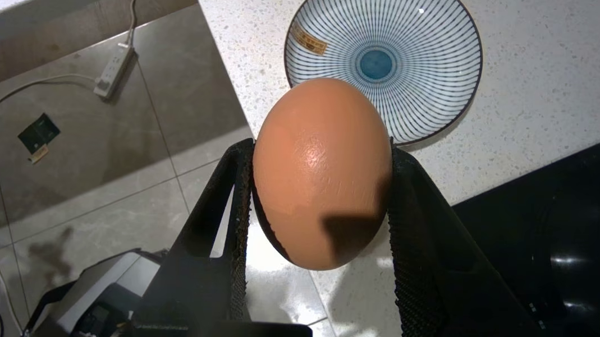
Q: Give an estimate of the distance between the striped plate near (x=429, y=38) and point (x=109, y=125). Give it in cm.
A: ~124.4cm
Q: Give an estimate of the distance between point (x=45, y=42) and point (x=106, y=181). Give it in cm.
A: ~64.6cm
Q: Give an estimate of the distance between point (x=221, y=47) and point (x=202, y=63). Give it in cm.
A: ~102.5cm
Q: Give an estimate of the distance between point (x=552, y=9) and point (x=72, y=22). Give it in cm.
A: ~159.3cm
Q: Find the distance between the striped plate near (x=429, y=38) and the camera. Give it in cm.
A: ~36.0cm
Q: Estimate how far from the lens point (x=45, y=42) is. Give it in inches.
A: ~54.2in
